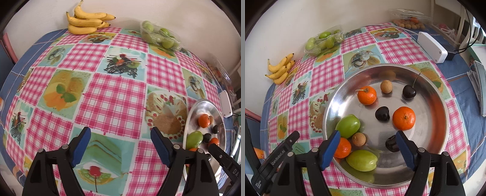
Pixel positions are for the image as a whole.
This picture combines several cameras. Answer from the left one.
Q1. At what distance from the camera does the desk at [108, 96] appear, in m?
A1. 0.183 meters.

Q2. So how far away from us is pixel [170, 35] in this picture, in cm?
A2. 29.0 centimeters.

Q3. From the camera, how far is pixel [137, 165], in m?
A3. 0.133 meters.

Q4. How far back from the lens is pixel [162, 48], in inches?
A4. 11.2 inches.

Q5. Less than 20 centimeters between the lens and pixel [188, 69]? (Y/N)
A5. N.

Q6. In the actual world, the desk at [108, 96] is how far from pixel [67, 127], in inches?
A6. 4.0 inches.

